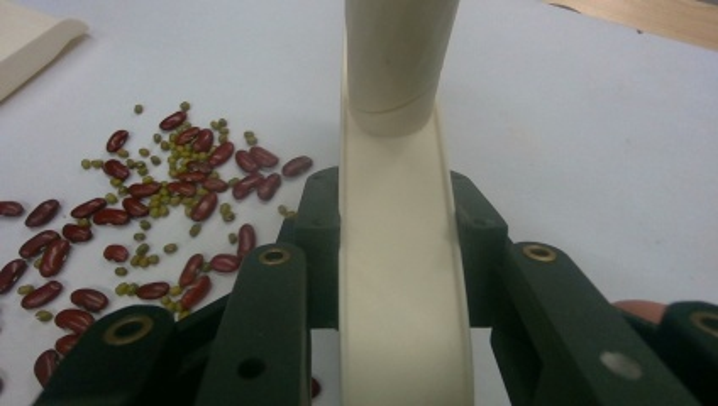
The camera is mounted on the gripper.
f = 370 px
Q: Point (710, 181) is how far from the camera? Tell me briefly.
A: The depth is 7.5 inches.
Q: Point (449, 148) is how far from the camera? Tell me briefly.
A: The depth is 7.9 inches.
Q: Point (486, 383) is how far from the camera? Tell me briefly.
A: The depth is 5.5 inches.
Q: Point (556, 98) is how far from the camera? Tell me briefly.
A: The depth is 8.7 inches.
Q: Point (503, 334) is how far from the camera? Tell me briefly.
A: The depth is 3.0 inches.
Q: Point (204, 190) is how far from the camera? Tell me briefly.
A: The depth is 7.1 inches.
